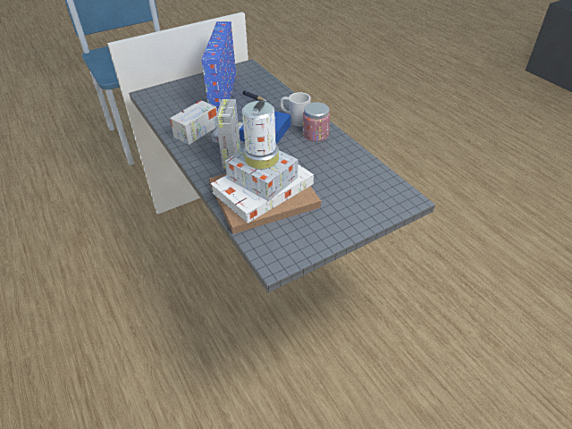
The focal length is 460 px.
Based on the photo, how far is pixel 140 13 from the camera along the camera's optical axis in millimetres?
2357

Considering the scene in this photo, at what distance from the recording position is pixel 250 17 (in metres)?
3.848

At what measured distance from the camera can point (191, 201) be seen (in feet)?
7.186

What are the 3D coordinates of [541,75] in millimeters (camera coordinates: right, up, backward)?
(1670, 909, -3007)

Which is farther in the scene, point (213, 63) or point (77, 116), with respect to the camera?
point (77, 116)

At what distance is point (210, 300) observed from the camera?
1.774 m

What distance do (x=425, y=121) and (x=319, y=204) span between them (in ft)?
5.672

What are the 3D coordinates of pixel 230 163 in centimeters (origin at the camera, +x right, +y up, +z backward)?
(-13.9, 12.8, -114.4)

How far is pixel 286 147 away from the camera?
4.551ft

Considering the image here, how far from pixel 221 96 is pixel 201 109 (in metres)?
0.088

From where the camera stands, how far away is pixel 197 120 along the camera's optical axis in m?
1.388

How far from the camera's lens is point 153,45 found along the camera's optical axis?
5.429ft

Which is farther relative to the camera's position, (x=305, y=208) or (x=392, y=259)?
(x=392, y=259)

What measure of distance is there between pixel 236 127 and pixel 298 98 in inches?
11.20

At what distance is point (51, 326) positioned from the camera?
5.579 feet

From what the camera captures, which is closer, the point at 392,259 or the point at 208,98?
the point at 208,98

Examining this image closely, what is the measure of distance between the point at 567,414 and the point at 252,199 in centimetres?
121.0

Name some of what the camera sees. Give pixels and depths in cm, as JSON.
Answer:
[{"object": "can", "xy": [259, 129], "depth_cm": 104.8}, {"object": "box", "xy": [263, 178], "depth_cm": 109.9}]
